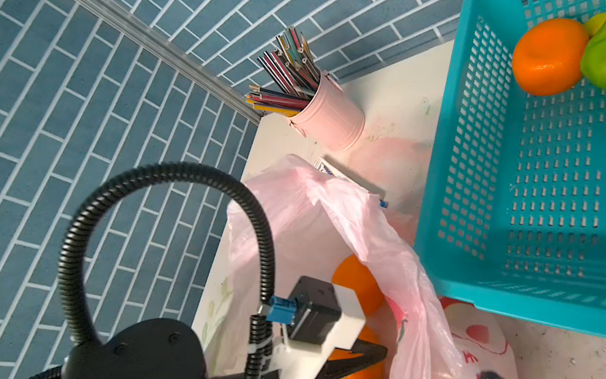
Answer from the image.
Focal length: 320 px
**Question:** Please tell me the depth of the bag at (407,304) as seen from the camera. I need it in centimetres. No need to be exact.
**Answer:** 23 centimetres

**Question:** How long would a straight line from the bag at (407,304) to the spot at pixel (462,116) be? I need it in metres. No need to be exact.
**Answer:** 0.20 metres

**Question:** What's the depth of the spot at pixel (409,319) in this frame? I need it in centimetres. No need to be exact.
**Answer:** 23 centimetres

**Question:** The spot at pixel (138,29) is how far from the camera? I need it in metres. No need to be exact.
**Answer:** 0.79 metres

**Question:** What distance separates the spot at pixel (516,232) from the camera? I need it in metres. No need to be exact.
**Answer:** 0.32 metres

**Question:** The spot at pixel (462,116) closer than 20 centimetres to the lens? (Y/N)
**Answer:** N

